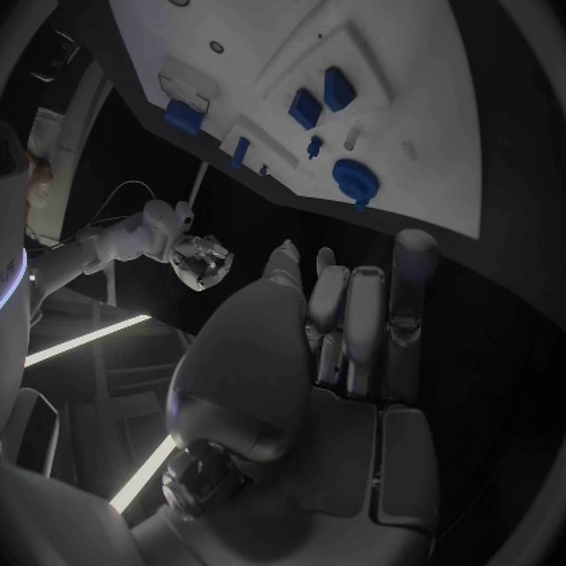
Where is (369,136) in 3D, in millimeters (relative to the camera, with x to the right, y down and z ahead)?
(79, -106, 132)

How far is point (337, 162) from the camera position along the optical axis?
198mm

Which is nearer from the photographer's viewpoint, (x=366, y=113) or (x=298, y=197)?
(x=366, y=113)

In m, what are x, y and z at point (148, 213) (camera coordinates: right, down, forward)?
(-0.319, -0.129, 0.347)

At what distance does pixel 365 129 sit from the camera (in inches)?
5.02

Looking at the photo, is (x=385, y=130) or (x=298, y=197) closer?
(x=385, y=130)

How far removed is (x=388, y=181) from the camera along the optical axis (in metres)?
0.177

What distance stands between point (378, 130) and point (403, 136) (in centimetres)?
2.1

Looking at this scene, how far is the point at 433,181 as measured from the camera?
125 mm

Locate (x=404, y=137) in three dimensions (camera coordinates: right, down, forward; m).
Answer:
(0.098, -0.093, 0.108)

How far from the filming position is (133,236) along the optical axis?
0.350 metres

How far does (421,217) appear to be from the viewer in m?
0.193

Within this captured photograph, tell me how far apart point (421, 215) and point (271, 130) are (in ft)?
0.714

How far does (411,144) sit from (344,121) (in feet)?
0.201

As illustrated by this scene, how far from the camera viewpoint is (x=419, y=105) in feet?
0.246

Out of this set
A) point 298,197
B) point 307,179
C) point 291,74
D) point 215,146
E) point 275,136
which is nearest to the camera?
point 291,74

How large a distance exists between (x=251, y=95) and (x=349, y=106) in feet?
0.373

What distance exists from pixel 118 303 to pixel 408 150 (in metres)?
1.853

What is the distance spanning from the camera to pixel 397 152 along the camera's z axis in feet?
0.419

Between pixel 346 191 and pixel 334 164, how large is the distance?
3.3 cm

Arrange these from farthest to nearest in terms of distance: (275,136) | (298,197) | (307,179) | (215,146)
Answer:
(298,197) → (215,146) → (307,179) → (275,136)

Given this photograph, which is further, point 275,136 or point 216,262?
point 216,262

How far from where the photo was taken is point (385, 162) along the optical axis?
5.97 inches
